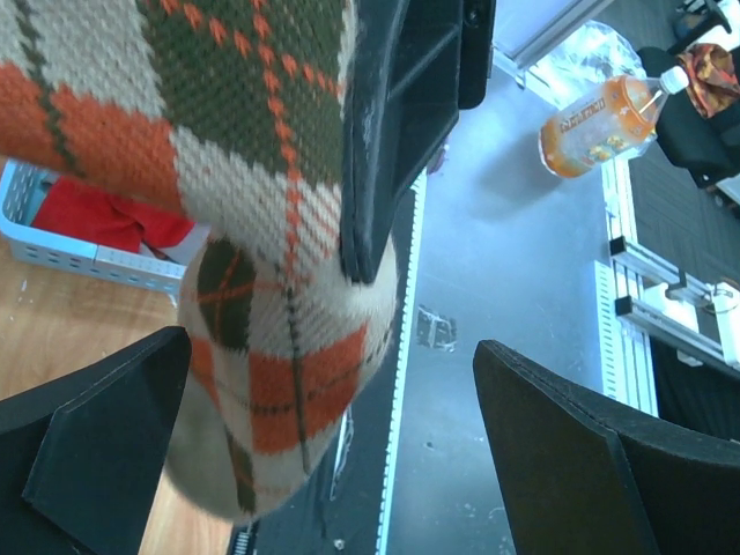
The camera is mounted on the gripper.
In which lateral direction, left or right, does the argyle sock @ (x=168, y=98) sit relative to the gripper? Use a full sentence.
Relative to my fingers, the argyle sock @ (x=168, y=98) is on my left.

